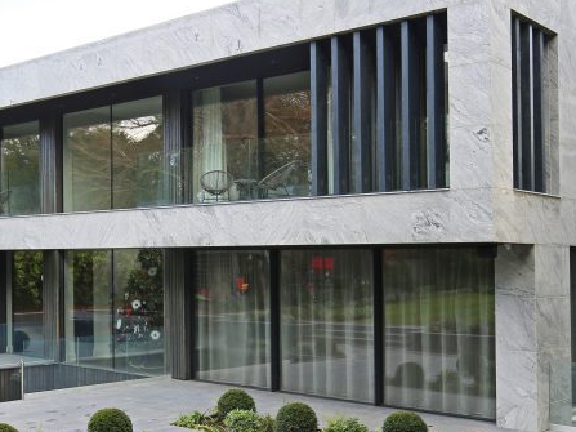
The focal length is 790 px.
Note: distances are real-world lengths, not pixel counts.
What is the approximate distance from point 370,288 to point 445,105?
352 centimetres

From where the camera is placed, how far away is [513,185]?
11.5 metres

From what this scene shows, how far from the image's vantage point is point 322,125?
42.7ft

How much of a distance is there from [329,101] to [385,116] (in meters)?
1.80

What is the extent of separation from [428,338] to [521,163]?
126 inches

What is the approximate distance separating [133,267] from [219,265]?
2.68 metres

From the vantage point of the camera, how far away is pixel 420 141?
11940 mm

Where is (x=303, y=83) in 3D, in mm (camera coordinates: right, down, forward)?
(280, -2442, 14877)

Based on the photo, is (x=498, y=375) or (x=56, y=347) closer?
(x=498, y=375)

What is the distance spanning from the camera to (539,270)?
11583 mm

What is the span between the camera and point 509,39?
1155 cm

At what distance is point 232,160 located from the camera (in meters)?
14.2

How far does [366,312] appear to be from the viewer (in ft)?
45.1

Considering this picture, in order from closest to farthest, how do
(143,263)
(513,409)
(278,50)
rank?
(513,409), (278,50), (143,263)

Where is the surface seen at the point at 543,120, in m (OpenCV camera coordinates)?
(4.02, -1.49, 12.68)

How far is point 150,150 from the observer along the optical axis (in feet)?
55.9

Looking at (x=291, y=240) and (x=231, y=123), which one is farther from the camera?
(x=231, y=123)

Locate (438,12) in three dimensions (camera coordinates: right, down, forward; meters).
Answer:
(2.17, -2.92, 11.72)

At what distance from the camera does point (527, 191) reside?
11.7m

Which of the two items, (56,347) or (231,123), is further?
(56,347)

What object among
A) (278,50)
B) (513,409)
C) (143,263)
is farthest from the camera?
(143,263)

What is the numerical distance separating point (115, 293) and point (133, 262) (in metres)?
0.94

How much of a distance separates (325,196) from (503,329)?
3389mm
